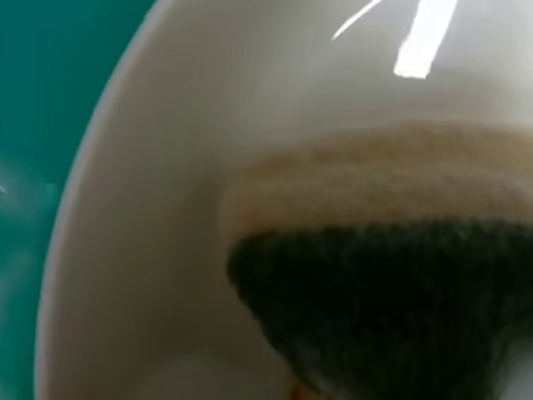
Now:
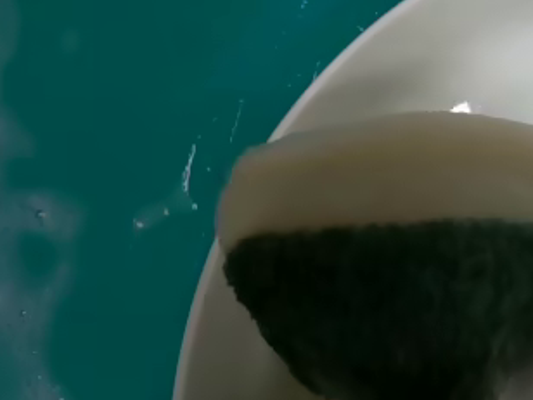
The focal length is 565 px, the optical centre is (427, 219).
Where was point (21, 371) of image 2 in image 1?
out of view
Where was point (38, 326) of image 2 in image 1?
out of view
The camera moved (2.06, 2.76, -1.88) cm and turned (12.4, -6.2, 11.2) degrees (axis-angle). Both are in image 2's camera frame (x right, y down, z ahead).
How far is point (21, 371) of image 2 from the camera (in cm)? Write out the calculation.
In image 1: out of view, so can't triangulate
Depth by eye ≈ 10.7 cm
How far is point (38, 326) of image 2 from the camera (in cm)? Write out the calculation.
In image 1: out of view, so can't triangulate
Depth by eye ≈ 10.8 cm
